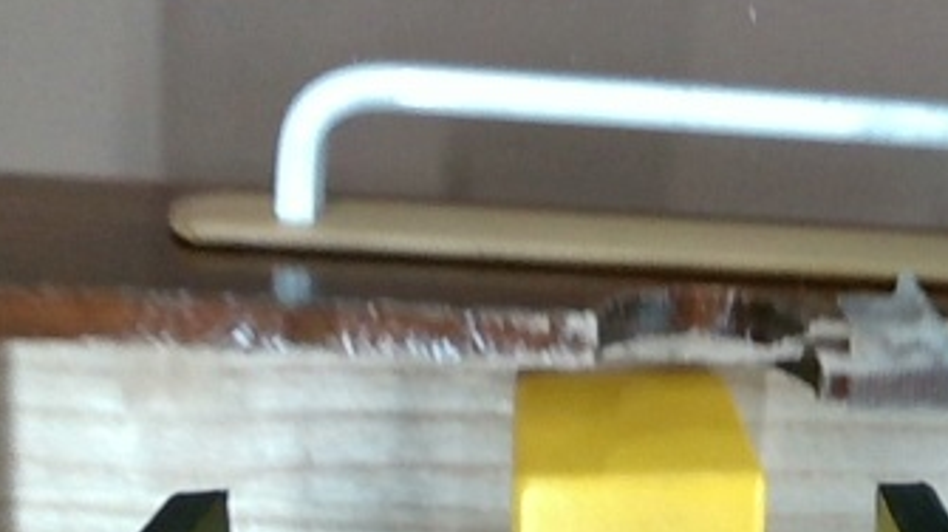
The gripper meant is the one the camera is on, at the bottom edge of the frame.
(1) Distance between end-effector fingertips and the handle at pixel x=377, y=89 in m?
Solution: 0.085
(2) Does the yellow block at pixel x=635, y=465 lie closer than 0.02m to the tips of the claw?
Solution: Nope
